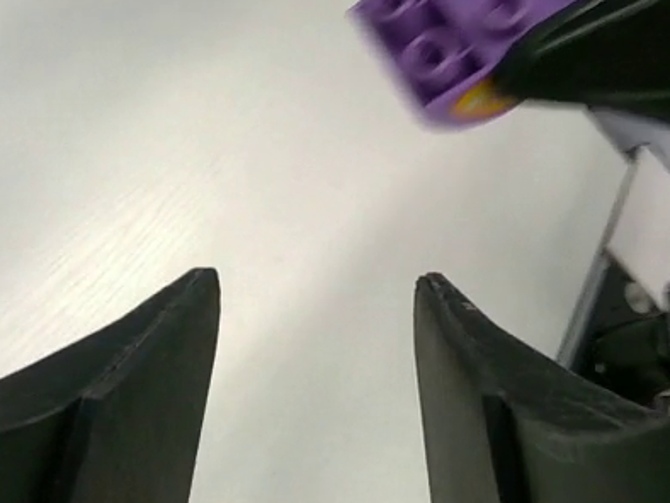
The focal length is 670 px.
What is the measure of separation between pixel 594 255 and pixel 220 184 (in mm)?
367

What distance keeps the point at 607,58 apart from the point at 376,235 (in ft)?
1.163

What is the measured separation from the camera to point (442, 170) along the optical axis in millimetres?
533

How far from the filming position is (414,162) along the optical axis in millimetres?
517

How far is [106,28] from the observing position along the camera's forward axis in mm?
406

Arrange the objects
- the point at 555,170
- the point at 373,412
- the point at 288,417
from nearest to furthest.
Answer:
the point at 288,417 → the point at 373,412 → the point at 555,170

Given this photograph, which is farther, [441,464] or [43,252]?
[43,252]

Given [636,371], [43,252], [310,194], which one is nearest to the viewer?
[43,252]

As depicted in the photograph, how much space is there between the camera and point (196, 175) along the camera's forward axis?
40.8 centimetres

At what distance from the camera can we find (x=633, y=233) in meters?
0.650

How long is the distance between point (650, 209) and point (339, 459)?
0.462m

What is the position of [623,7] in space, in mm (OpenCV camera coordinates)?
(50, -42, 111)

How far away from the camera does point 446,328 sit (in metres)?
0.108

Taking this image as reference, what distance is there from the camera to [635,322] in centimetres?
53.3

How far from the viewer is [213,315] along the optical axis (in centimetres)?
14.7

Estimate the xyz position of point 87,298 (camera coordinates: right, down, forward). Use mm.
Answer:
(-129, 24, 350)

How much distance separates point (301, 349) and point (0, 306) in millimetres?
169

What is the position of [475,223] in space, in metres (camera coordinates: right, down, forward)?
(0.112, -0.023, 0.533)

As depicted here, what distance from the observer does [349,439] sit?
40.8 centimetres

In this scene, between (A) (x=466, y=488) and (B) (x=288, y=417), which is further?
(B) (x=288, y=417)

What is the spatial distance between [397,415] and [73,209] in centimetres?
23.3

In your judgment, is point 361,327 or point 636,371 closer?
point 361,327

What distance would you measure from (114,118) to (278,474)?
22.6 centimetres
